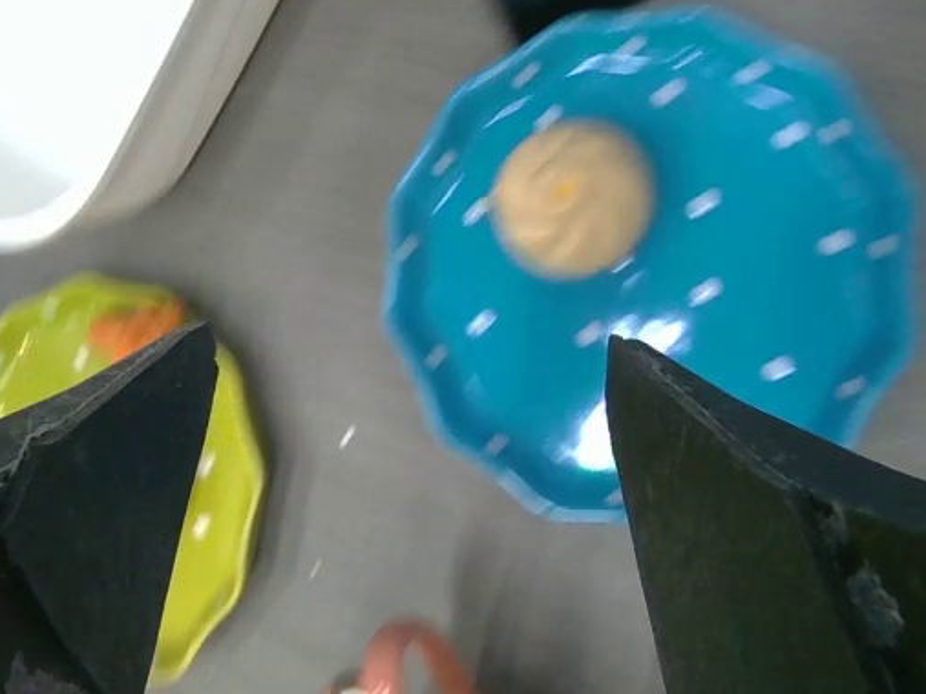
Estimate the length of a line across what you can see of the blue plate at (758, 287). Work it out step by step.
Real size ~ 19.9 cm
Edges: (391, 334), (905, 167)
Size in the image = sqrt((905 - 391)**2 + (334 - 167)**2) = 540 px
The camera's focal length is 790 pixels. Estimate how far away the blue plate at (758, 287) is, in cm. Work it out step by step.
Depth = focal length * real size / size in the image = 790 * 19.9 / 540 = 29.1 cm
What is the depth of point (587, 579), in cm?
31.7
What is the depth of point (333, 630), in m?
0.354
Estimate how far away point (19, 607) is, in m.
0.079
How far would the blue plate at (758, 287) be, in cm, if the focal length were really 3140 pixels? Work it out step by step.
Depth = focal length * real size / size in the image = 3140 * 19.9 / 540 = 115.7 cm
